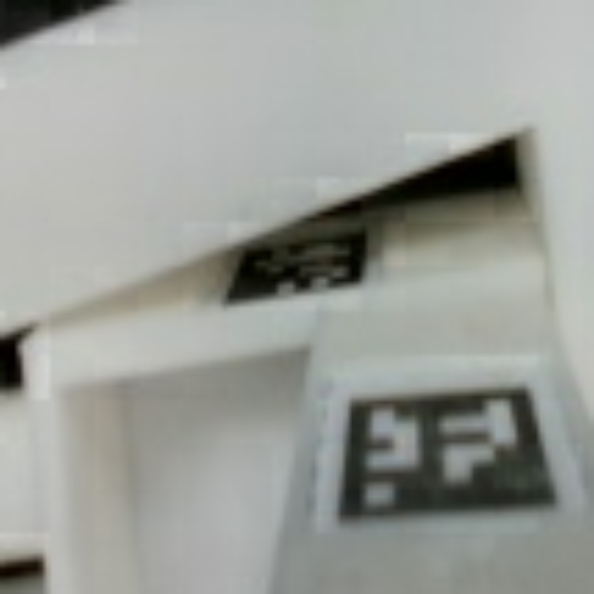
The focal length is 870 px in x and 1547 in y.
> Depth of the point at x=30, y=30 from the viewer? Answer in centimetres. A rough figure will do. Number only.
14
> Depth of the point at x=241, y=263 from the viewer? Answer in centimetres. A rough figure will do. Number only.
13
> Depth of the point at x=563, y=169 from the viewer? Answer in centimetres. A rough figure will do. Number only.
11
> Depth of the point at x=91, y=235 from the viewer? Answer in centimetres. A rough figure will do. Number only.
12
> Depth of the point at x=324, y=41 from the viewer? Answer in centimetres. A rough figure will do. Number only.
11
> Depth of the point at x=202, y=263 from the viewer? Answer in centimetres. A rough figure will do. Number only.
13
